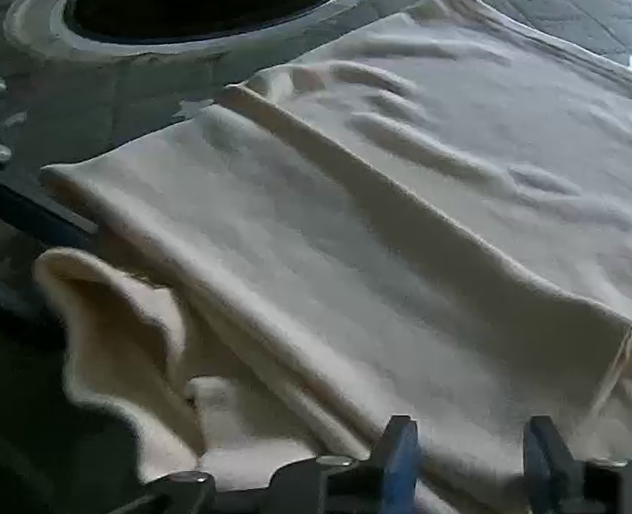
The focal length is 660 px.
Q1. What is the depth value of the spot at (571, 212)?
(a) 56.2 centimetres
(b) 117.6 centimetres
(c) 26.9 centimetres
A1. (c)

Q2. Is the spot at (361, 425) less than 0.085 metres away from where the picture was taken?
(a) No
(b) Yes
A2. (a)

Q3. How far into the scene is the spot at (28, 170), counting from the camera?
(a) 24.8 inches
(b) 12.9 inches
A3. (b)

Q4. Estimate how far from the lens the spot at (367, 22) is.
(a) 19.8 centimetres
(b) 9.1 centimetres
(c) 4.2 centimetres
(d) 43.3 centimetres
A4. (d)

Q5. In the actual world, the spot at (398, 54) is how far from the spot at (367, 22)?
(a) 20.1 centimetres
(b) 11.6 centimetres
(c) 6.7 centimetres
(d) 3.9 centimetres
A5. (c)

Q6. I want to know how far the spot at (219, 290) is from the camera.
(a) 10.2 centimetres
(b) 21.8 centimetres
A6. (b)

